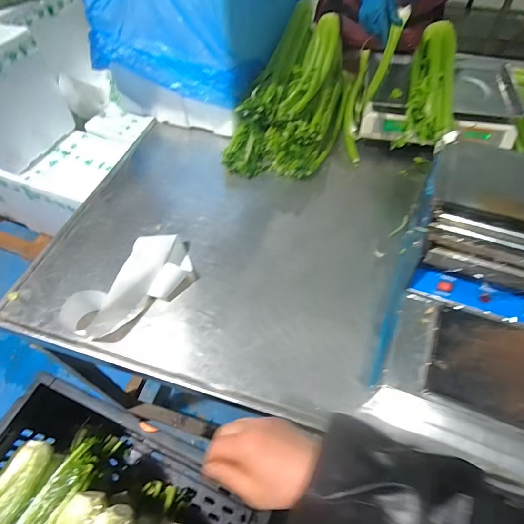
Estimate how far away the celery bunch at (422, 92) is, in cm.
76.5
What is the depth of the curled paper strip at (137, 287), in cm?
62.1
